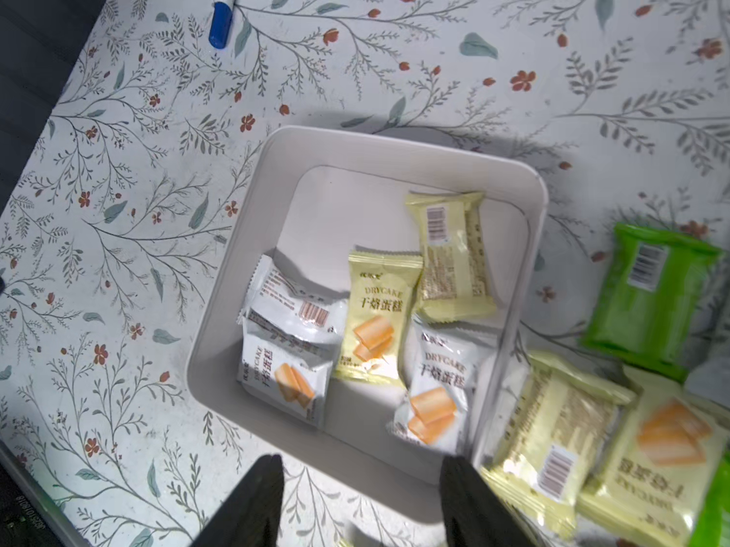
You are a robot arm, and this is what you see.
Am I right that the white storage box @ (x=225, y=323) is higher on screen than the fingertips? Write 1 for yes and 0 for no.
1
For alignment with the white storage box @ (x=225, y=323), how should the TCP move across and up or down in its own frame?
105mm left, 44mm down
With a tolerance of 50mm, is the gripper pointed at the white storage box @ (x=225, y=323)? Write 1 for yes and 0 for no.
0
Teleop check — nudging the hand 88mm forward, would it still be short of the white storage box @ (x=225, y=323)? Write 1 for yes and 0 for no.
1
